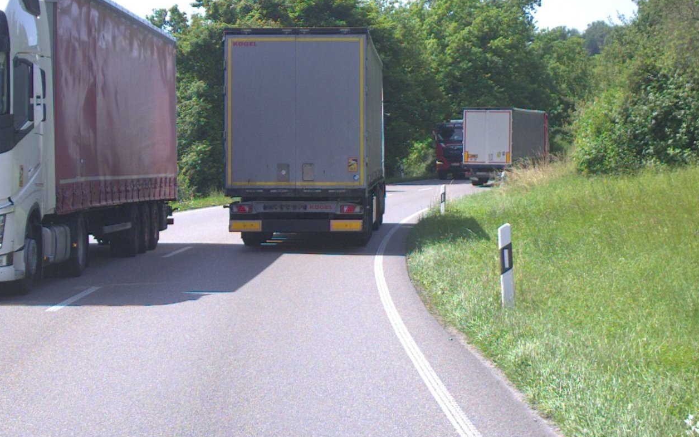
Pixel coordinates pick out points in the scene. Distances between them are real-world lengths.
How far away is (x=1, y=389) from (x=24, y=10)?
10.5 meters

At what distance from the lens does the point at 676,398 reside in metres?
11.6

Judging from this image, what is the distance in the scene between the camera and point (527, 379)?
44.9 feet

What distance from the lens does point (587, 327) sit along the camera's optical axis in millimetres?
16956

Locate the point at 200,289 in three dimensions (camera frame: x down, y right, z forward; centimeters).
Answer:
(88, -187, 2388)

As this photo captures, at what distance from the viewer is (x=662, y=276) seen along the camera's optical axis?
22876 millimetres

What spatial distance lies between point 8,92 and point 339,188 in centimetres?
1004

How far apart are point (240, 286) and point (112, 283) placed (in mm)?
1692

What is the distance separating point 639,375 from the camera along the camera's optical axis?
13.0 m

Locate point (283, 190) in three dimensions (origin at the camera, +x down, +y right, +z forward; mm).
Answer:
(-479, -1136, 33033)

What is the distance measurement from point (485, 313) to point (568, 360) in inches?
190

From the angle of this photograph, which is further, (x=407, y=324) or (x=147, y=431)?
(x=407, y=324)

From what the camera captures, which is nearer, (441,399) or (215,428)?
(215,428)

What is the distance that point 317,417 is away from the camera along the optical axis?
11.9 meters

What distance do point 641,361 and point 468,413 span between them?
1.93 m

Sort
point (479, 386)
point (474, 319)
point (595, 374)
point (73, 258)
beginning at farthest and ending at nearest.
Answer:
1. point (73, 258)
2. point (474, 319)
3. point (479, 386)
4. point (595, 374)

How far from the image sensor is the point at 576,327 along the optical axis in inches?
643

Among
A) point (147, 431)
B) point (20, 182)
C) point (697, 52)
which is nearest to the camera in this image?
point (147, 431)

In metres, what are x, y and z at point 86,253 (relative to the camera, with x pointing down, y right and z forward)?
(0.46, -3.56, 25.71)

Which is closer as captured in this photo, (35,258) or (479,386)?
(479,386)

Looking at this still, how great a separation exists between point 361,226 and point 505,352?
1773 centimetres

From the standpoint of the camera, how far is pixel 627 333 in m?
16.5

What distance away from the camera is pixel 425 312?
67.4 ft
